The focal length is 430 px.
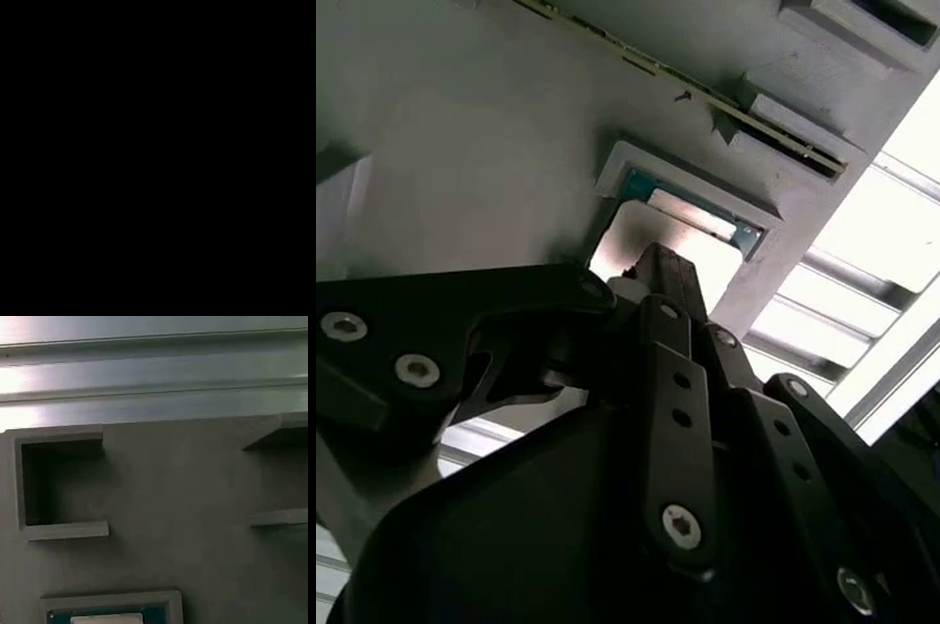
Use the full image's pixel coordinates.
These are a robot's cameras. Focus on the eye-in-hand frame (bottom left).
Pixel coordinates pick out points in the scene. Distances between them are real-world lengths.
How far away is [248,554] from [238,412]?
64 millimetres

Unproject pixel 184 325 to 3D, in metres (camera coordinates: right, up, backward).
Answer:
(0.013, 0.064, -0.204)

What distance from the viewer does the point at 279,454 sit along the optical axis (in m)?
0.20

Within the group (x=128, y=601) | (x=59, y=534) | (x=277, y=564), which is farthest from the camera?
(x=277, y=564)

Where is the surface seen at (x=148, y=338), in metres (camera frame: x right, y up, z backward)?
(-0.003, 0.059, -0.202)

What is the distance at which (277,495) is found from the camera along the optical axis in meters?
0.19

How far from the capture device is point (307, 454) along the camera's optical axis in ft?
0.63

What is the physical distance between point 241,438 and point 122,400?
0.05 meters

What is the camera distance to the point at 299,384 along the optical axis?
8.24 inches

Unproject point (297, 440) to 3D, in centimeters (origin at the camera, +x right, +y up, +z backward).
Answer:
(5.5, 1.1, -17.9)

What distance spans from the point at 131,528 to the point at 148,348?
82 millimetres

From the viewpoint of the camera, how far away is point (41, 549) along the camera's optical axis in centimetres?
17.6

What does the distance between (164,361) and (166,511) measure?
0.224 ft

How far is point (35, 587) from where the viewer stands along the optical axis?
173 millimetres

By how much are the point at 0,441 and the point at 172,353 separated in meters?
0.09

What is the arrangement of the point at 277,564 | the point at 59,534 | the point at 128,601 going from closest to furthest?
the point at 59,534 < the point at 128,601 < the point at 277,564

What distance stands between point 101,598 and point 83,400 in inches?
3.44

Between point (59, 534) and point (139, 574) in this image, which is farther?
point (139, 574)

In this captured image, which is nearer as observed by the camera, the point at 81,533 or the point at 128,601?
the point at 81,533

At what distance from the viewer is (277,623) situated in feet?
0.61

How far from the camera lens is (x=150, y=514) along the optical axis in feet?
0.61

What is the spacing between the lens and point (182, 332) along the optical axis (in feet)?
0.67

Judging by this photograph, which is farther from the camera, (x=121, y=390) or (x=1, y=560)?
(x=121, y=390)
